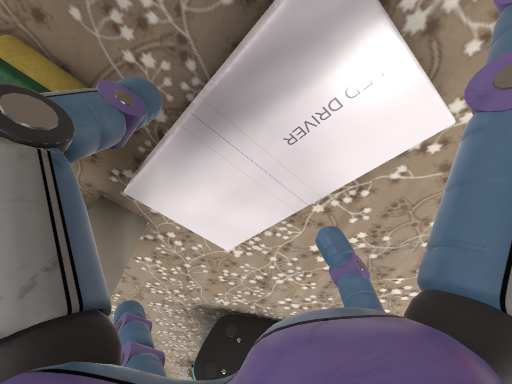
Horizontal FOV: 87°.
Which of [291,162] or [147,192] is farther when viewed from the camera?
[147,192]

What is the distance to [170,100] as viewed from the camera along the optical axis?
194 mm

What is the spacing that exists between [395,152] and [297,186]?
66mm

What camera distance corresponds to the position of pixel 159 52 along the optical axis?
0.171 m

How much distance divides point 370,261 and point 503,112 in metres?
0.281

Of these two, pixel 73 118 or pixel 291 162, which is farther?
pixel 291 162

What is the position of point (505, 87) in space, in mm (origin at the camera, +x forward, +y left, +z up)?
(64, -59, 25)

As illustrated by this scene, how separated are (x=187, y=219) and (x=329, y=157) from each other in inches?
5.20

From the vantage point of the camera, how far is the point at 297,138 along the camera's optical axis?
166 mm

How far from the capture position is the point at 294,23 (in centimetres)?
12.3

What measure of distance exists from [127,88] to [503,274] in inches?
5.23

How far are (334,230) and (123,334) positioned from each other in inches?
6.11

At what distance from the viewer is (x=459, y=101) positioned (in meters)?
0.173

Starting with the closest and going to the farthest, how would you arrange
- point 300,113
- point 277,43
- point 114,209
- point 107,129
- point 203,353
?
point 107,129 → point 277,43 → point 300,113 → point 114,209 → point 203,353

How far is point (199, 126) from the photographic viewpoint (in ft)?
0.547

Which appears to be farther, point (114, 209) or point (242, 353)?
point (242, 353)

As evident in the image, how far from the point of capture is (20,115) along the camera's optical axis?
0.223 feet

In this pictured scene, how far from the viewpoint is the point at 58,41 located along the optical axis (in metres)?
0.172

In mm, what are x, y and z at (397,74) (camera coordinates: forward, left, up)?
(133, -70, 58)

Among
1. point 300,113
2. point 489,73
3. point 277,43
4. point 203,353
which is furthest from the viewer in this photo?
point 203,353

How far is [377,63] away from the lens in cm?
13.1

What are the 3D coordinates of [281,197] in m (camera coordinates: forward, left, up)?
(0.204, -0.019, -0.004)

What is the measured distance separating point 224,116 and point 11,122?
0.107m
